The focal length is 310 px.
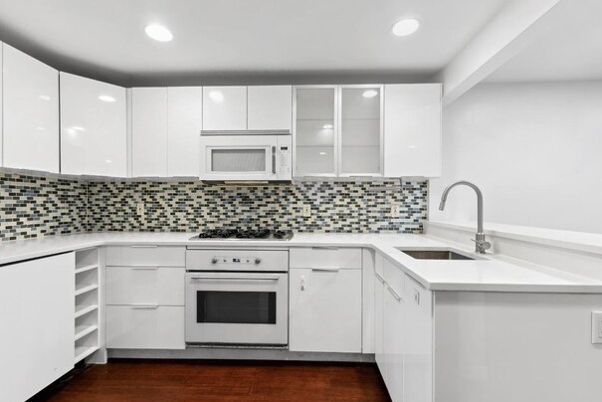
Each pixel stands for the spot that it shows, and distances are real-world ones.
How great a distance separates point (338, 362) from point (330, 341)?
201 mm

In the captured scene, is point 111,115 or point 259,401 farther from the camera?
point 111,115

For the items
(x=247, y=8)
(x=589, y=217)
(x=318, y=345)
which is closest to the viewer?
(x=247, y=8)

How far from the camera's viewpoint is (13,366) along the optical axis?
5.28 feet

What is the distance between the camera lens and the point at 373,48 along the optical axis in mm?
2229

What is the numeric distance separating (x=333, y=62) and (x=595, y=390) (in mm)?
2362

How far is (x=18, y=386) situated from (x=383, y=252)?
2099mm

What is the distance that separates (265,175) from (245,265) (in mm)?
727

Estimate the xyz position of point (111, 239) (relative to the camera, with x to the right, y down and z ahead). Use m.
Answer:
(-1.44, 0.29, 2.37)

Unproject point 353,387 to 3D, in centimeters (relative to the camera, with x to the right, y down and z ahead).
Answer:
(34, 121, 199)

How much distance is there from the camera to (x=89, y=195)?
2.95m

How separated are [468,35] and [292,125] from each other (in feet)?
4.49

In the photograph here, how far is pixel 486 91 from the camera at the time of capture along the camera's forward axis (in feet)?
9.38

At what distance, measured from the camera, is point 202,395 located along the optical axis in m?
1.92

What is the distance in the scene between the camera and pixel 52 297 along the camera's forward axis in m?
1.84

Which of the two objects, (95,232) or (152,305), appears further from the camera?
(95,232)

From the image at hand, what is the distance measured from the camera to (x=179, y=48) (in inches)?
88.5

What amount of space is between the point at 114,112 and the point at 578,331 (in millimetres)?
3115

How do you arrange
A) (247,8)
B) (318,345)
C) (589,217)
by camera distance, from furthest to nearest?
(589,217) → (318,345) → (247,8)

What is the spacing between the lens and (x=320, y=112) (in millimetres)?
2612

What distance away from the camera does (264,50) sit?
2273 millimetres

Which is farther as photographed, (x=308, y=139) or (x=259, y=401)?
(x=308, y=139)

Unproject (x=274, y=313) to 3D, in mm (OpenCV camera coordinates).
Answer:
(-197, 829, 2263)
